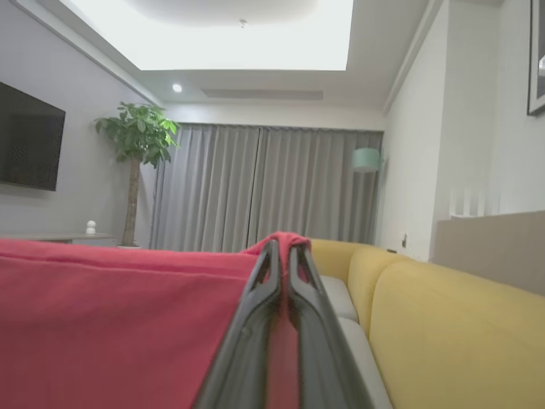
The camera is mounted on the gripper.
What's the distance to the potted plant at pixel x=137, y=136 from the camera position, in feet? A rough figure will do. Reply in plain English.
Roughly 10 ft from the viewpoint.
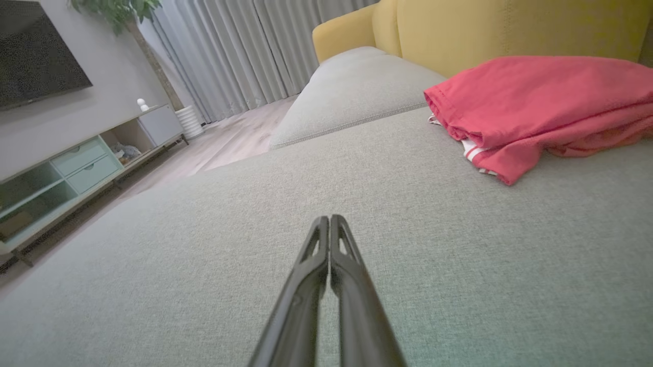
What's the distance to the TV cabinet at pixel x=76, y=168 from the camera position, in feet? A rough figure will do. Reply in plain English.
Roughly 6 ft from the viewpoint.
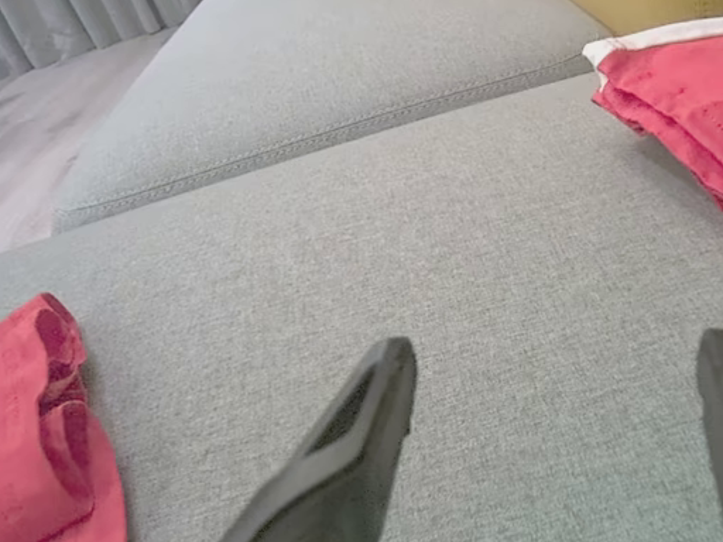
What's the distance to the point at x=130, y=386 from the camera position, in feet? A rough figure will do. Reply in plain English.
Roughly 1 ft from the viewpoint.
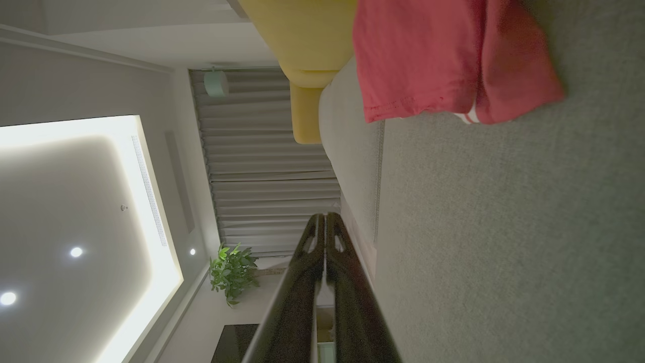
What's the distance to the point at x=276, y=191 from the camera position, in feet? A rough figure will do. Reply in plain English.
Roughly 13 ft from the viewpoint.
